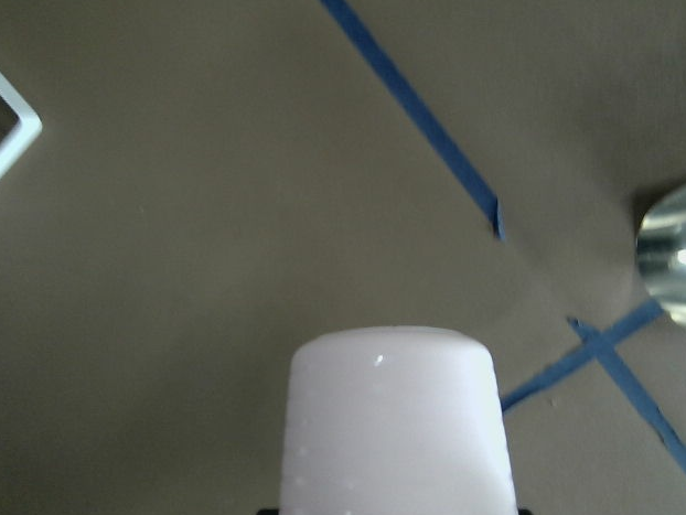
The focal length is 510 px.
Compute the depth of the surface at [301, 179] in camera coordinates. Approx. 26.8 centimeters
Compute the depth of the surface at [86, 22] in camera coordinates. Approx. 26.8 centimeters
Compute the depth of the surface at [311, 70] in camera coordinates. Approx. 25.8 centimeters
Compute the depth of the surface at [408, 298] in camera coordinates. Approx. 27.2 centimeters
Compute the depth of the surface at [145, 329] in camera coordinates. Approx. 29.6 centimeters
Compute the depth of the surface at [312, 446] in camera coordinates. Approx. 11.6 centimeters
